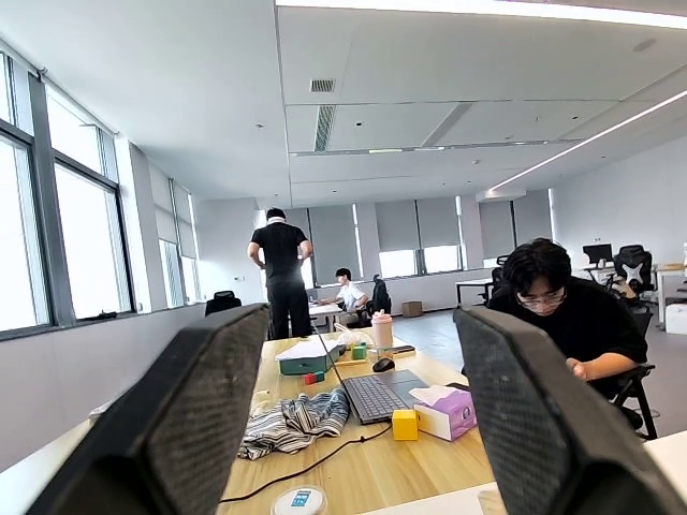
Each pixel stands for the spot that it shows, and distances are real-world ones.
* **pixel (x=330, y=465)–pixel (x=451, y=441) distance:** 25.0 centimetres.
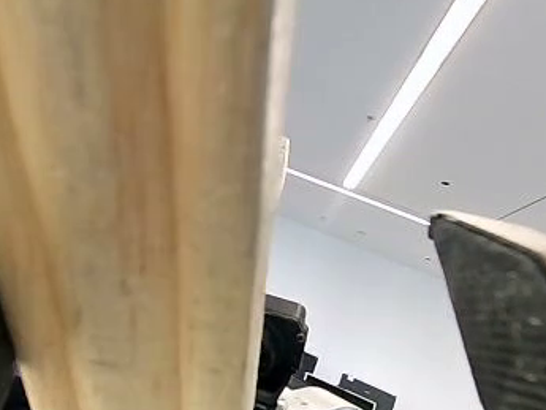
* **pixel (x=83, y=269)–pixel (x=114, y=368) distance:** 1.9 centimetres.
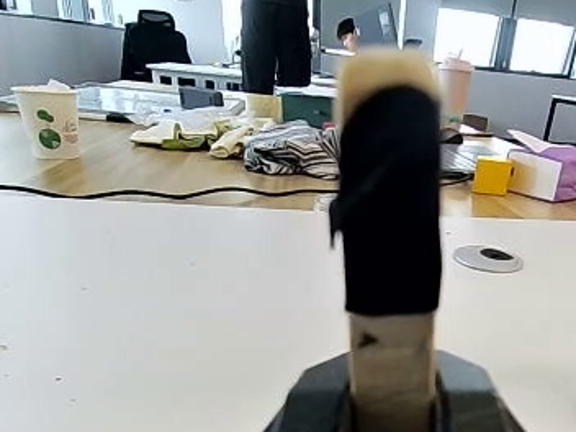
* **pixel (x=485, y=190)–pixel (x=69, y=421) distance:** 61.3 centimetres.
